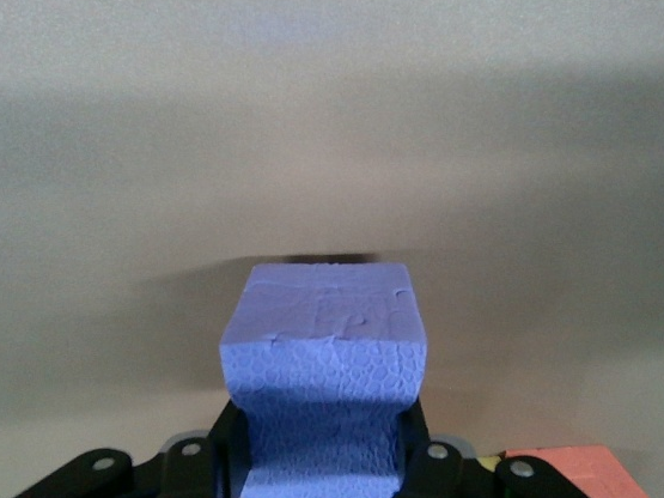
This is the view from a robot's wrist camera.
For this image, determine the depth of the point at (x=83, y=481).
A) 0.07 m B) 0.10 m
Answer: B) 0.10 m
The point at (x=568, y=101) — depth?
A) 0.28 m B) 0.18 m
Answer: B) 0.18 m
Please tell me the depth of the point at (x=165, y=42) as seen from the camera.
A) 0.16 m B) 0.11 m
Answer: A) 0.16 m
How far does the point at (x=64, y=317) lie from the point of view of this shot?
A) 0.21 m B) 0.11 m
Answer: A) 0.21 m
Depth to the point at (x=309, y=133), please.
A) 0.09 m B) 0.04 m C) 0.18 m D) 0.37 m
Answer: C) 0.18 m
